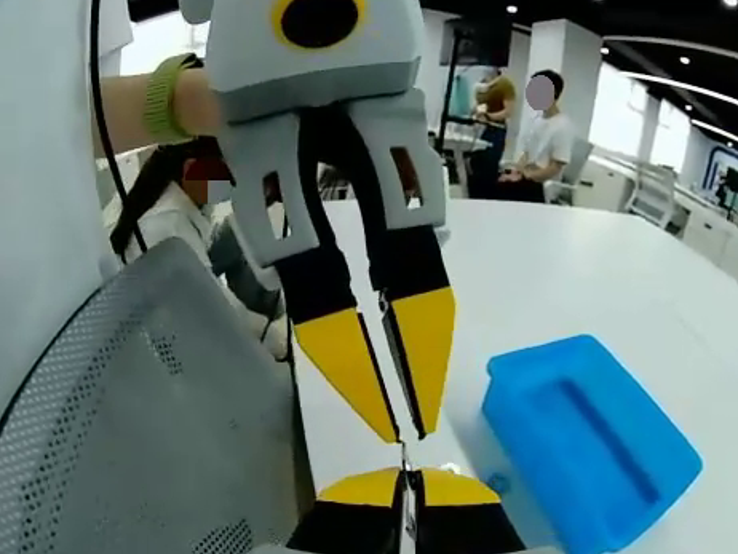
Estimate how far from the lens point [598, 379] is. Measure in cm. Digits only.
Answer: 23.8
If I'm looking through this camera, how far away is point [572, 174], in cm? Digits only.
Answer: 185.1
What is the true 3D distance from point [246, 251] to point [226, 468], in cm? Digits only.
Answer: 15.1
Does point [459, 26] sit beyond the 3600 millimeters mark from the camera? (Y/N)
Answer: N
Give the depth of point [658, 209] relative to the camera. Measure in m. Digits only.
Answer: 2.032
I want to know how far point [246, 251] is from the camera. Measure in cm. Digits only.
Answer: 10.8
